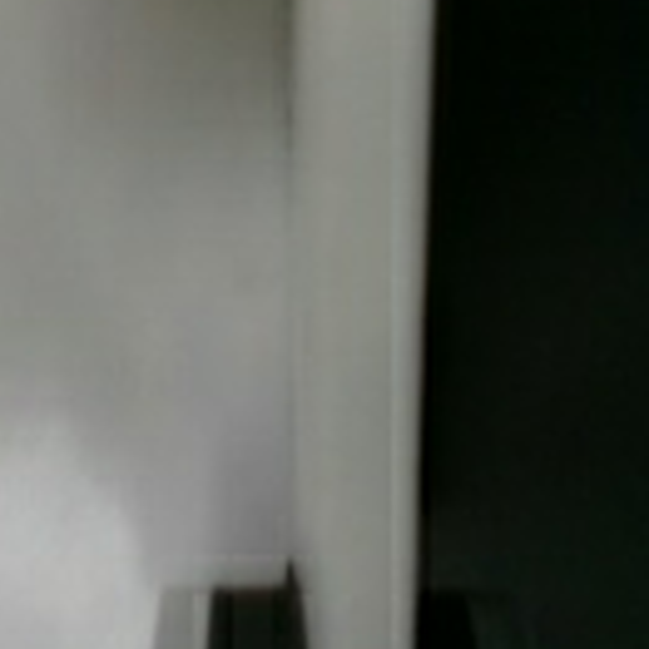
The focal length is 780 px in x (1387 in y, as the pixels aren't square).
please estimate depth for the surface at x=542, y=270
Answer in millimetres. No need to be exact. Use a full sentence. Judging by eye, the surface at x=542, y=270 is 92 millimetres from the camera.
please estimate depth for the surface at x=537, y=592
Answer in millimetres. No need to be exact. Use a full sentence. Judging by eye, the surface at x=537, y=592 is 102 millimetres from the camera.
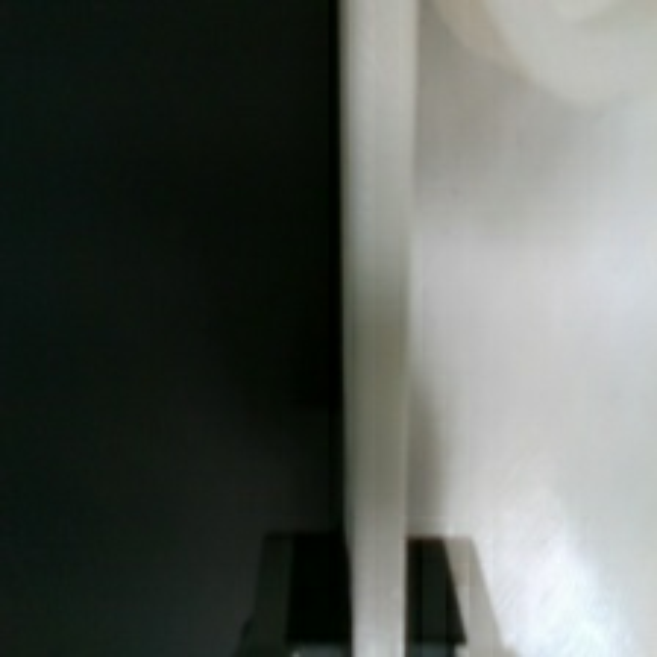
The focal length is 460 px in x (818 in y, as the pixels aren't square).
please estimate depth for the surface at x=77, y=555
Answer in millimetres. No need to be exact. Use a full sentence. Judging by eye, the surface at x=77, y=555 is 117 millimetres from the camera.
please estimate depth for the surface at x=192, y=127
Answer in millimetres. No need to be exact. Use a full sentence. Judging by eye, the surface at x=192, y=127 is 96 millimetres from the camera.
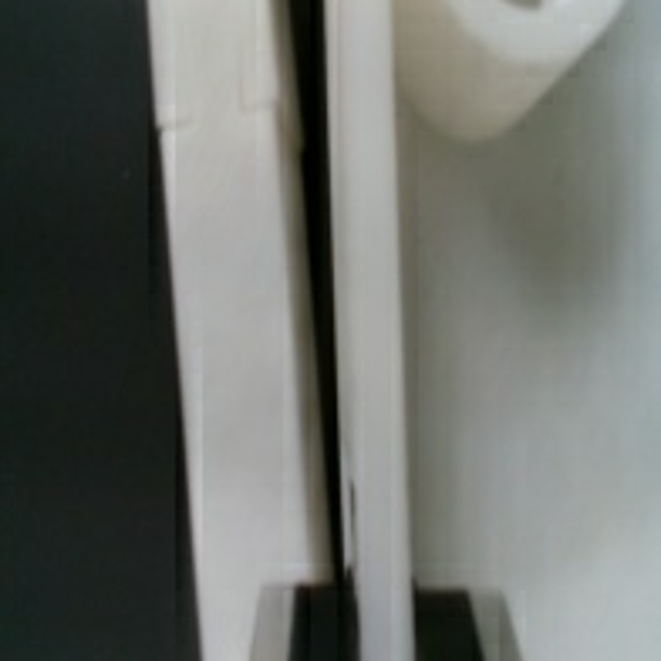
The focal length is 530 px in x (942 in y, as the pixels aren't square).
please estimate depth for the surface at x=1, y=311
Answer in millimetres. No need to be exact. Use a full sentence. Judging by eye, the surface at x=1, y=311 is 131 millimetres from the camera.
please estimate depth for the surface at x=628, y=257
Answer in millimetres. No need to be exact. Use a full sentence. Judging by eye, the surface at x=628, y=257 is 84 millimetres from the camera.
